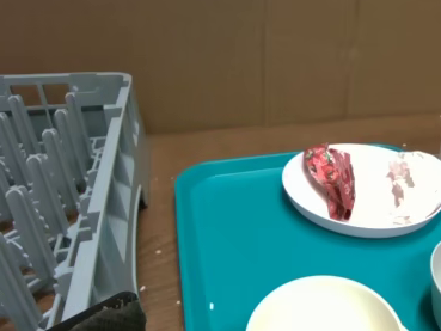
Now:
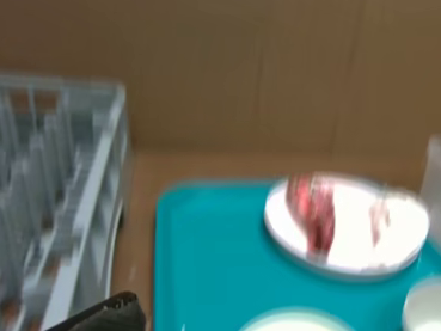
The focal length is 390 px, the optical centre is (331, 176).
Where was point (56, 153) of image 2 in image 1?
[72, 145]
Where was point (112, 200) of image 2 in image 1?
[130, 184]
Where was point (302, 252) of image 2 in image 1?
[324, 217]
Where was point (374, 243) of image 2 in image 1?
[396, 201]
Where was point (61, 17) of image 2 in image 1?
[57, 8]
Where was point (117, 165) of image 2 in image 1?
[131, 150]
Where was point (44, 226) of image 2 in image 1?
[70, 217]
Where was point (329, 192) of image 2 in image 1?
[346, 156]
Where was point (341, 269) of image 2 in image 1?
[365, 228]
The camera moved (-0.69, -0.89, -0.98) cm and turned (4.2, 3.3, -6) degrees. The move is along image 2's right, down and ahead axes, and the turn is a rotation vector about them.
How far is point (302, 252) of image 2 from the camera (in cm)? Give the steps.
In image 1: (324, 217)
Lens distortion: small
Without the rotation = (324, 217) rotated by (-4.2, -3.3, 6) degrees = (296, 244)
Parallax in y = 244 - 252 = -8 px, too small to triangulate
Estimated depth ≈ 38.8 cm
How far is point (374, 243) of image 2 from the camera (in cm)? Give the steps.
In image 1: (396, 201)
Lens distortion: small
Without the rotation = (396, 201) rotated by (-4.2, -3.3, 6) degrees = (369, 235)
Parallax in y = 235 - 243 = -8 px, too small to triangulate
Estimated depth ≈ 45.4 cm
